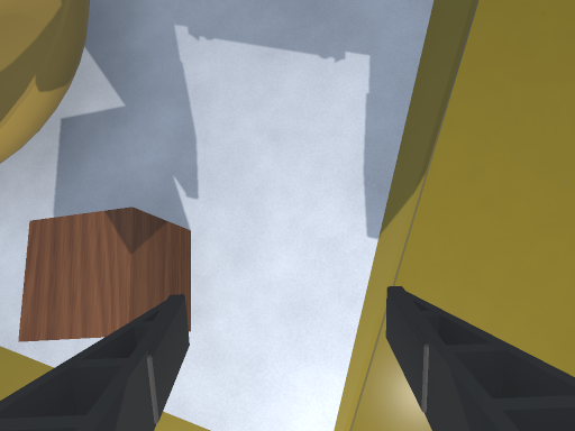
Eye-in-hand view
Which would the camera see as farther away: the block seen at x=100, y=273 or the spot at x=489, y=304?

The spot at x=489, y=304 sits farther back.

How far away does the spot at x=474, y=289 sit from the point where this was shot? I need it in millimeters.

Estimated at 886 mm.

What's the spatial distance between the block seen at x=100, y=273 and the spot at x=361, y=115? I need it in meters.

About 0.127 m apart.

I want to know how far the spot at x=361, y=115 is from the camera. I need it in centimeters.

Looks like 19.3 cm.

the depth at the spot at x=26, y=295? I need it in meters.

Estimated at 0.162 m.

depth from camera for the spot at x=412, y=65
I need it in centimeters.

I'd estimate 19.2 cm.

